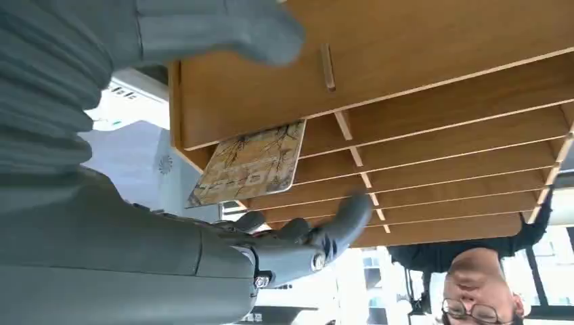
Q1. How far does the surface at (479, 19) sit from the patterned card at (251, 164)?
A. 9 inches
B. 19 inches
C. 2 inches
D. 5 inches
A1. D

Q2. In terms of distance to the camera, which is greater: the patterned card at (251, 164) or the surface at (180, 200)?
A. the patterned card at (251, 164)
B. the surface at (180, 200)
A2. B

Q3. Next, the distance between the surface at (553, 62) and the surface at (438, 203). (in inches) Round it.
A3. 4 inches

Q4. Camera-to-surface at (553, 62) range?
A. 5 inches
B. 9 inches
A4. A

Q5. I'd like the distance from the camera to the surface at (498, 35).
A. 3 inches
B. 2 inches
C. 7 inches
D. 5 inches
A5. D

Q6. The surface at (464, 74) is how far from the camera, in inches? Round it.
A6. 5 inches

